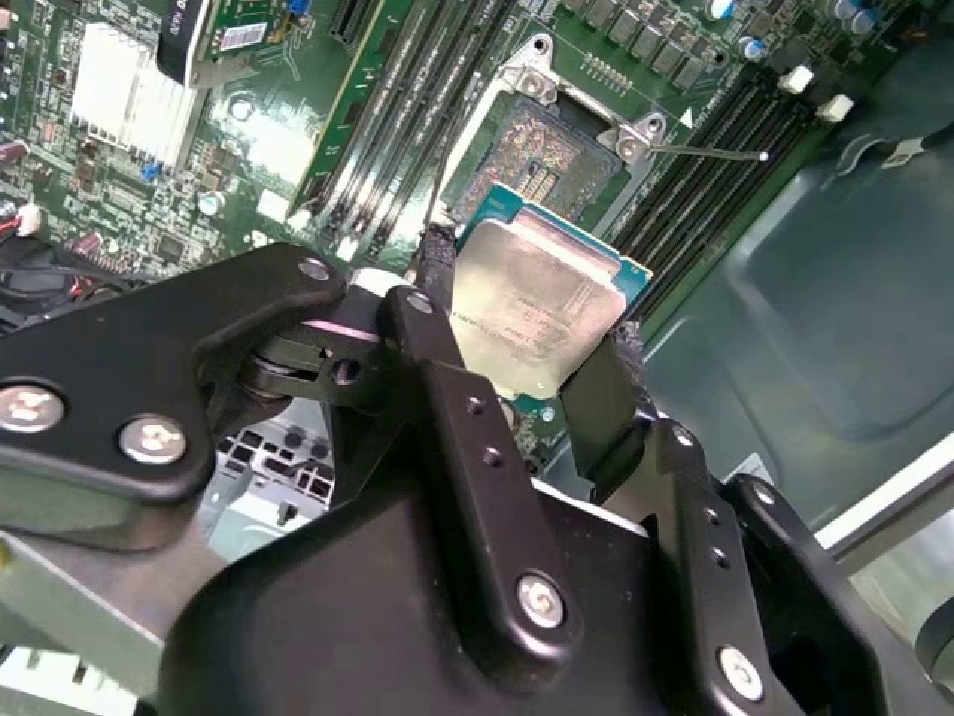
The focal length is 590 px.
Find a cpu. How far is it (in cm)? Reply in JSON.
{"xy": [537, 299], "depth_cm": 14.3}
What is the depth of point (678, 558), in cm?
8.2
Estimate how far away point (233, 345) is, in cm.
8.4
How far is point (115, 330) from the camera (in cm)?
7.1
